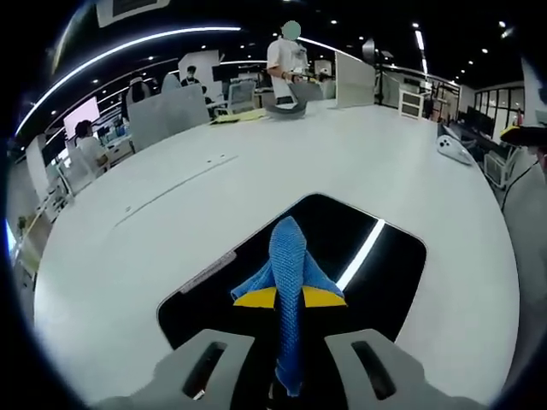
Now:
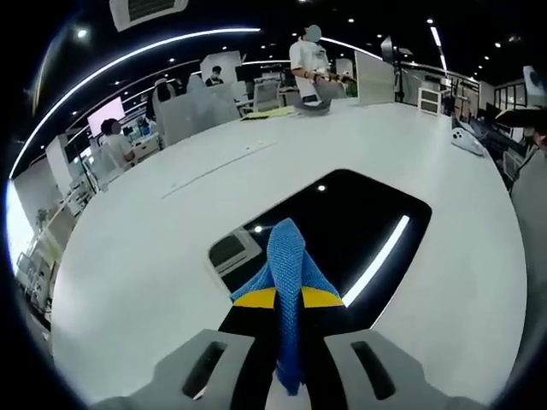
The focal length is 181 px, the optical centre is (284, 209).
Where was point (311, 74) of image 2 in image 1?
[289, 75]
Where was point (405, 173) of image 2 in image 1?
[391, 193]
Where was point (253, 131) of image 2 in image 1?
[221, 138]
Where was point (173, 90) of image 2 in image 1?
[147, 90]
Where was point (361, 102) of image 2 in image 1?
[338, 105]
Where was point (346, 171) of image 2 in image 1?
[320, 196]
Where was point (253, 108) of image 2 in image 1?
[227, 110]
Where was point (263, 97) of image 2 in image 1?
[239, 98]
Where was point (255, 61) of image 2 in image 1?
[233, 60]
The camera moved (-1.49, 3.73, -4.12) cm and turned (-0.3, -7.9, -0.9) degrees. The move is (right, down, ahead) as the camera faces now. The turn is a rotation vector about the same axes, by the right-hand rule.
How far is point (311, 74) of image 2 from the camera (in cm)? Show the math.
Same point in image 1: (289, 75)
Lens distortion: too large to triangulate
Depth ~ 120.7 cm
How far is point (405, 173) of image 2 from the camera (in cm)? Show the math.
Same point in image 1: (391, 193)
Lens distortion: too large to triangulate
Depth ~ 24.6 cm
